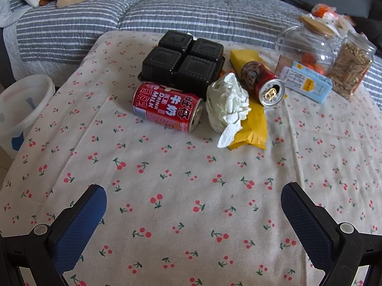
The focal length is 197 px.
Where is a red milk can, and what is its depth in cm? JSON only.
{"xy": [166, 108], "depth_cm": 24.7}
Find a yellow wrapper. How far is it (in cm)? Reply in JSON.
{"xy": [252, 124], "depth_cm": 27.0}
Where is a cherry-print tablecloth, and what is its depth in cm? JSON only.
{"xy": [181, 185], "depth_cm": 21.5}
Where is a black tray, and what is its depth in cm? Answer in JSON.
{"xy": [183, 59], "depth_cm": 28.9}
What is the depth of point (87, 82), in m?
0.312
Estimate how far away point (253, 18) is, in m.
0.521
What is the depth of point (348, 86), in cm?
36.2
